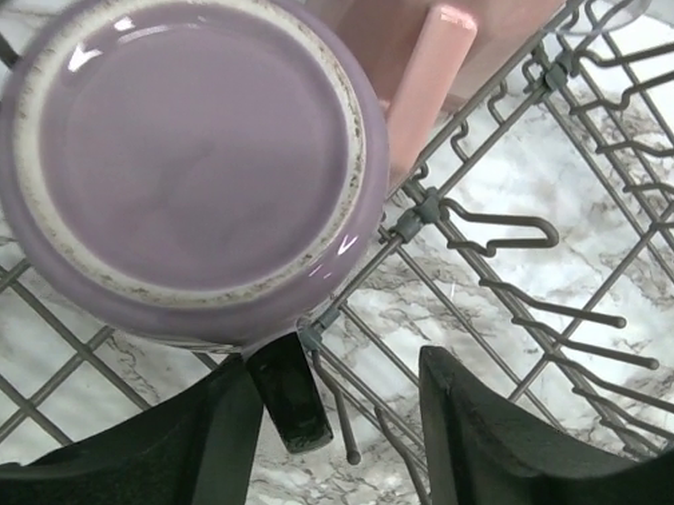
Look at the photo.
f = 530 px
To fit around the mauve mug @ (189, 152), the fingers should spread 7.7 cm.
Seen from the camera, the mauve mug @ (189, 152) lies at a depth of 11.0 cm.
